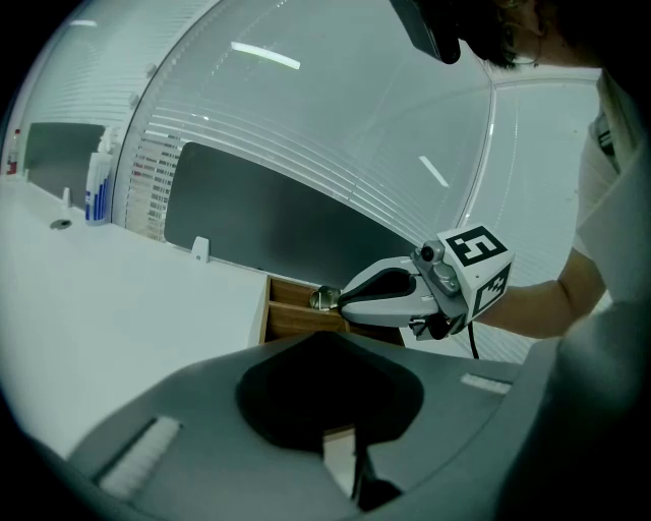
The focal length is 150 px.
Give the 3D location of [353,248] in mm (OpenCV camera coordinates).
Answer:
(89, -31, 497)

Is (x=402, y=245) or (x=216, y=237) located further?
(x=402, y=245)

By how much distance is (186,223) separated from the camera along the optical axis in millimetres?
284

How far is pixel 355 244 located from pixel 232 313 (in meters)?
0.394

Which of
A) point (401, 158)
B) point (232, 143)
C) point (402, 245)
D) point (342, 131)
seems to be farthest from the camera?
point (402, 245)

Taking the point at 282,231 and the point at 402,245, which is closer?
the point at 282,231

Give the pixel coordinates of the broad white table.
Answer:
[122,296]

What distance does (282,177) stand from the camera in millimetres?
336

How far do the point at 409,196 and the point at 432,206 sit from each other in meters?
0.172

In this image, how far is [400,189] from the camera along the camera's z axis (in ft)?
1.720

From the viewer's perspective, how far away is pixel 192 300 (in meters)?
0.251

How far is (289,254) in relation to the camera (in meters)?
0.420

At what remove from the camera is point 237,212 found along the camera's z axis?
32.5 cm

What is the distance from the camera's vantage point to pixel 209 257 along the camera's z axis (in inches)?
13.37

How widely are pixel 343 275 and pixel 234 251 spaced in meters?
0.347

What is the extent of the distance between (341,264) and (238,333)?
0.353m

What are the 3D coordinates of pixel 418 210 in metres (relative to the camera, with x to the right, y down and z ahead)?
(0.405, -0.212, 0.600)

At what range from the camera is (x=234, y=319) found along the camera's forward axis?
0.272 m
